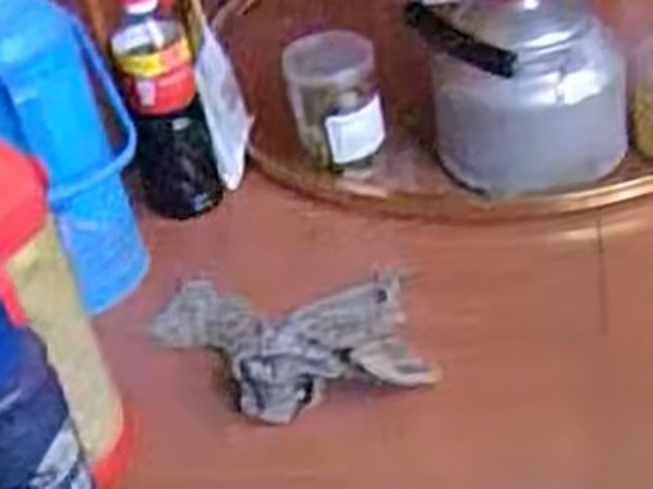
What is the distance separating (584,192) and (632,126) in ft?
0.277

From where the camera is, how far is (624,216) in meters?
1.264

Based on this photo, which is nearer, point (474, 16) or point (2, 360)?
point (2, 360)

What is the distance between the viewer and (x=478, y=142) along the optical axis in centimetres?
128.9

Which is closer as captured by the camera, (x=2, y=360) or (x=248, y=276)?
(x=2, y=360)

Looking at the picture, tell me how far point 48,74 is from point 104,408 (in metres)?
0.297

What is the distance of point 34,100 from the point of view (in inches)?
44.04

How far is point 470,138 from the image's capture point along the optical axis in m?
1.286

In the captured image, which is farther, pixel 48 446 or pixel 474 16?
pixel 474 16

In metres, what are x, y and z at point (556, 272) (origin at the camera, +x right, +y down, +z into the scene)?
(0.232, 0.028, 1.238)

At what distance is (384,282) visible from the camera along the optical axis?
1.213 meters

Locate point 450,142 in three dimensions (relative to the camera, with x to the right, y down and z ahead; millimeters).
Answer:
(129, -106, 1283)

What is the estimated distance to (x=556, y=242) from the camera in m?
1.262

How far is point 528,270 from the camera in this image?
1245 millimetres

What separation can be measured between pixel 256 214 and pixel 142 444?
1.091ft

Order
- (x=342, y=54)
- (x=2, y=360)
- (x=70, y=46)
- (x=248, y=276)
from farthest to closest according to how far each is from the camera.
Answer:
(x=248, y=276), (x=342, y=54), (x=70, y=46), (x=2, y=360)

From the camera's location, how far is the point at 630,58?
124.5 cm

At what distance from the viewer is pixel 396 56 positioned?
1.275 m

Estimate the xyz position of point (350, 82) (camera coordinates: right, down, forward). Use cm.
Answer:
(2.5, -16.5, 126.9)

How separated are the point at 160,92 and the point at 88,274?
0.652 feet

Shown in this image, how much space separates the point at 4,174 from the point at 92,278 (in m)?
0.345

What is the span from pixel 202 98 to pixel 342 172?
6.85 inches

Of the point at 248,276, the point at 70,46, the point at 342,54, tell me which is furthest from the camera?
the point at 248,276
